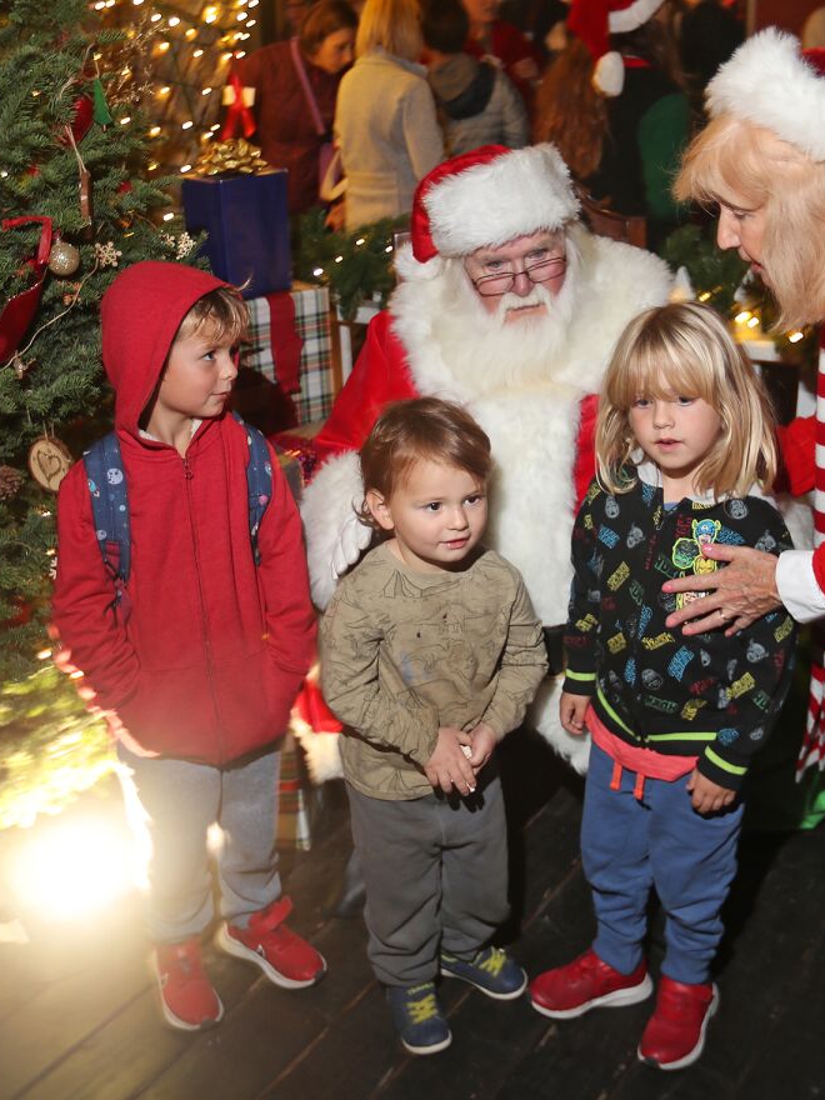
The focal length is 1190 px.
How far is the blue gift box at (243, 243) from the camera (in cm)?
319.9
